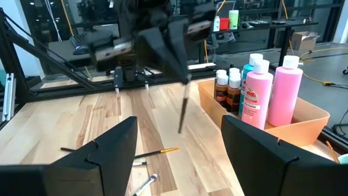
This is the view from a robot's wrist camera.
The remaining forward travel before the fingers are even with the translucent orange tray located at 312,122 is 21.6 cm.
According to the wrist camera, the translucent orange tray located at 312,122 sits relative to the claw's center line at 12.7 cm down.
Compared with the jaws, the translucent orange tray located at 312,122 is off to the right.
